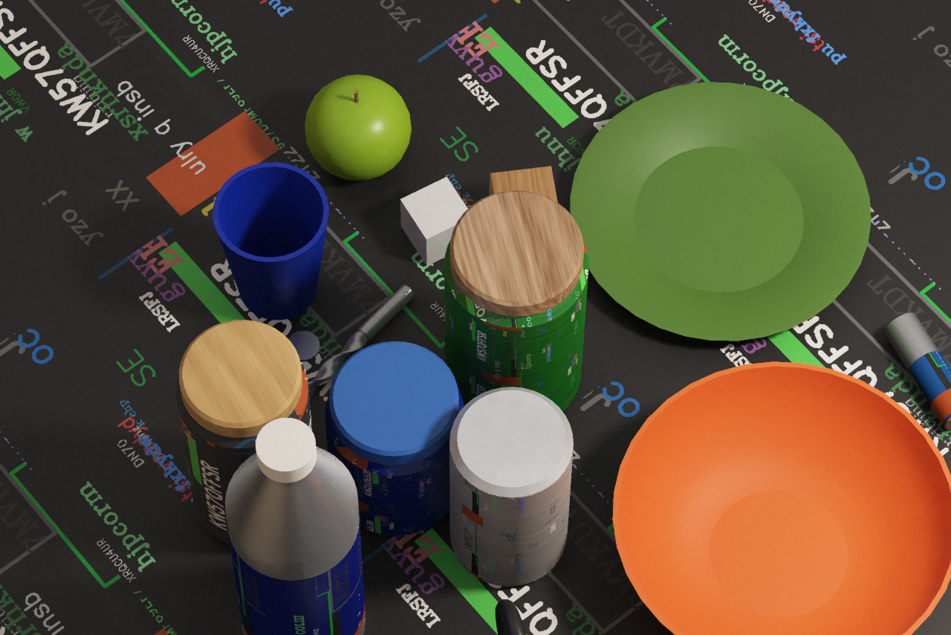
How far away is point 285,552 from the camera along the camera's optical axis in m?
1.67

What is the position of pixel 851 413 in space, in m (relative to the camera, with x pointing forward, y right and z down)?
(1.854, 0.212, 0.054)

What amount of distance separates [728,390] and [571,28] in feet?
0.94

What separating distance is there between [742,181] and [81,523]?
0.44m

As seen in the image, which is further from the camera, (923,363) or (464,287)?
(923,363)

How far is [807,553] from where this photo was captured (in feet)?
6.05

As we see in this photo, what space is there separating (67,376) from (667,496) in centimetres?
35.5

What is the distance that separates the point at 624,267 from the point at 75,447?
13.24 inches

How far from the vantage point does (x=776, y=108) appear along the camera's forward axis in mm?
1975

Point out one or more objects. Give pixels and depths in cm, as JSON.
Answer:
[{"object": "plate", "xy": [721, 211], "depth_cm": 195.2}, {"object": "battery", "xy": [923, 363], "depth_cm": 188.5}]

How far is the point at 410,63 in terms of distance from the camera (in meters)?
2.01

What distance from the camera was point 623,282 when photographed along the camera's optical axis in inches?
75.51

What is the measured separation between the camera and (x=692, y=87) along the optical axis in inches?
77.97

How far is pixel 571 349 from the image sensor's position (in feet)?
5.99

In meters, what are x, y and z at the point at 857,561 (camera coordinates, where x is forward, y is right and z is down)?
(1.841, 0.215, 0.137)

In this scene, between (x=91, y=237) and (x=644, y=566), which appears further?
(x=91, y=237)

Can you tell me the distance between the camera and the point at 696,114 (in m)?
1.98

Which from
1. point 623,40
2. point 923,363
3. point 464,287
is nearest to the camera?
point 464,287
